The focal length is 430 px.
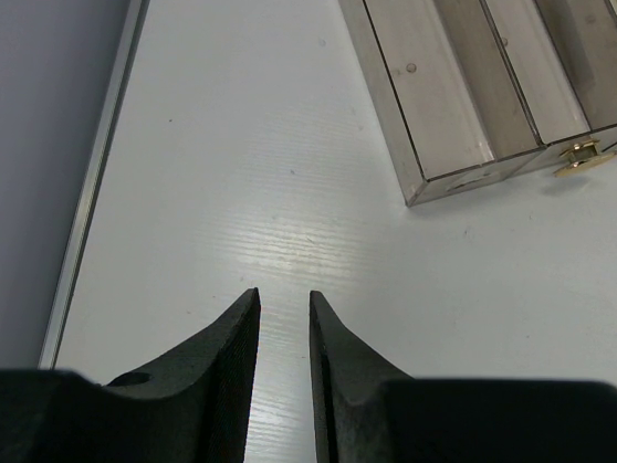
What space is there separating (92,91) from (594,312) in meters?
0.44

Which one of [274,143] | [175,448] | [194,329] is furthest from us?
[274,143]

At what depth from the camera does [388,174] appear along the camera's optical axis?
1.122 feet

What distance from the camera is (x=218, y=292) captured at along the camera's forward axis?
327mm

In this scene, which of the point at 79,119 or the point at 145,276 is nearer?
the point at 145,276

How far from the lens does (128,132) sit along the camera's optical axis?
0.35m

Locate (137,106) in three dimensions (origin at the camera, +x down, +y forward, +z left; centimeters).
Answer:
(-10.4, 35.9, 14.2)

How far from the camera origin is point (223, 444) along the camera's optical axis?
0.10 meters

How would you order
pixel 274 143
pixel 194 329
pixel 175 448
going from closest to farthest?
pixel 175 448 < pixel 194 329 < pixel 274 143

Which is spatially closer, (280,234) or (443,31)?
(280,234)

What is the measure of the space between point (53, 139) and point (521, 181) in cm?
37.0

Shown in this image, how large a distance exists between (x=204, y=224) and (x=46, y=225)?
13.1cm

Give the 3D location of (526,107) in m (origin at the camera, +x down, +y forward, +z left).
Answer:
(-0.080, 0.285, -0.142)

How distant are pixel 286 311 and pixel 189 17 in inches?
10.37

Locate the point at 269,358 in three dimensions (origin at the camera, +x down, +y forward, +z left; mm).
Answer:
(94, 316, 29)

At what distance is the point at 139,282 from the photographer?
12.96 inches

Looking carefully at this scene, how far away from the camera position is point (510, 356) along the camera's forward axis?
0.31 m

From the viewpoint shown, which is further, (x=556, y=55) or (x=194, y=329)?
(x=556, y=55)

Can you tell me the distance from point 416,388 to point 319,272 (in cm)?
29.5

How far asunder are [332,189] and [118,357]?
0.21 metres

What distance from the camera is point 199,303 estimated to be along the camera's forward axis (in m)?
0.33

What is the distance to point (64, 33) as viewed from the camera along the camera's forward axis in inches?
13.49

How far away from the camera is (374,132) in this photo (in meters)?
0.35
